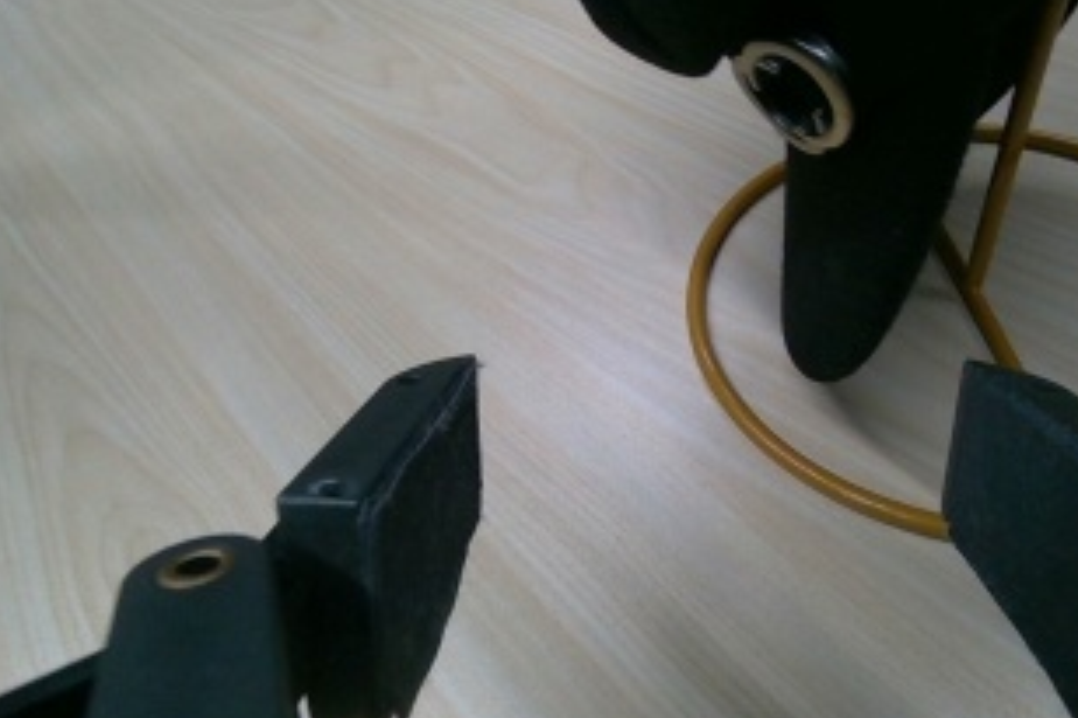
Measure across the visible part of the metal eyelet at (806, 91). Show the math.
Real span ≈ 1.7 cm
Endpoints: (764, 43), (844, 135)
Span in pixels = √((844 − 764)² + (135 − 43)²) = 122 px
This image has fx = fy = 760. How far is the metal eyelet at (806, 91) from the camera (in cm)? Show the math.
Distance = focal length × real span ÷ span in pixels = 760 × 1.7 ÷ 122 = 10.6 cm
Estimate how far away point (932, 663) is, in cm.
15.4
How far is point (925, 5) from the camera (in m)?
0.09
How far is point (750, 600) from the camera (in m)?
0.17
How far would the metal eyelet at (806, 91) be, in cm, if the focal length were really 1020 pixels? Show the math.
Distance = focal length × real span ÷ span in pixels = 1020 × 1.7 ÷ 122 = 14.2 cm
